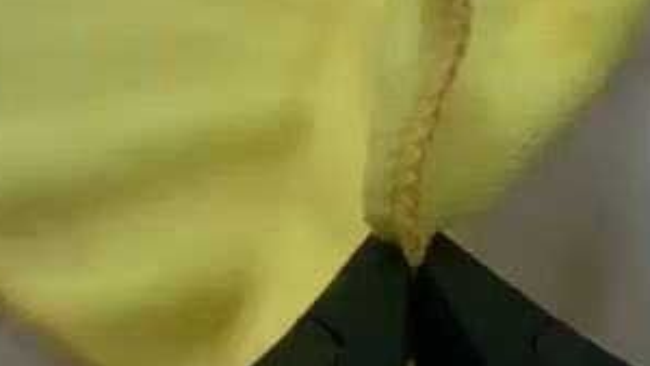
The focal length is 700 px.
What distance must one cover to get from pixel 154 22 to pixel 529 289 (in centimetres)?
15.8

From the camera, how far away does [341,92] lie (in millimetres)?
230

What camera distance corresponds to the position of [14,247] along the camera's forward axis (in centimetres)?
17.8

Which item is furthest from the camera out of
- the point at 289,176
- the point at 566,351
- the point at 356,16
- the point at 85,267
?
the point at 356,16

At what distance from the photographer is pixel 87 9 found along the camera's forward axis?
20.8cm

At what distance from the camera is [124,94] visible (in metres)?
0.204

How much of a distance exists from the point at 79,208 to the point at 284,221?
0.058 metres

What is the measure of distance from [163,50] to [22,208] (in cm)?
6.4

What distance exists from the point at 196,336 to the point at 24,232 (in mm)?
51

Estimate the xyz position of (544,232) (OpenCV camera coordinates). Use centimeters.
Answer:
(8.4, 1.9, 26.6)

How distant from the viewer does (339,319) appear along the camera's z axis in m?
0.074

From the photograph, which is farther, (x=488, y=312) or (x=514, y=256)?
(x=514, y=256)

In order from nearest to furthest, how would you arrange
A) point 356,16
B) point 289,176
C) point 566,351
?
point 566,351
point 289,176
point 356,16

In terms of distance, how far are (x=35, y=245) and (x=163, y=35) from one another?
0.246 feet

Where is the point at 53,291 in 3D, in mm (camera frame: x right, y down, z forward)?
(-67, 27, 179)

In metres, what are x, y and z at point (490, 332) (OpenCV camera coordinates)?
(0.017, 0.015, 0.072)

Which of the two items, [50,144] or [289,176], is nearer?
[50,144]

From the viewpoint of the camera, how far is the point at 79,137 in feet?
0.637

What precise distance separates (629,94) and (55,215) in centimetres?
26.0

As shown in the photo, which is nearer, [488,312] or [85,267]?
[488,312]

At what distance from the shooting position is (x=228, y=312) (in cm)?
19.8

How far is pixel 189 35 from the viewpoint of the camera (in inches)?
8.71

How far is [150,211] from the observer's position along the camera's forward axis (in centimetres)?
19.8
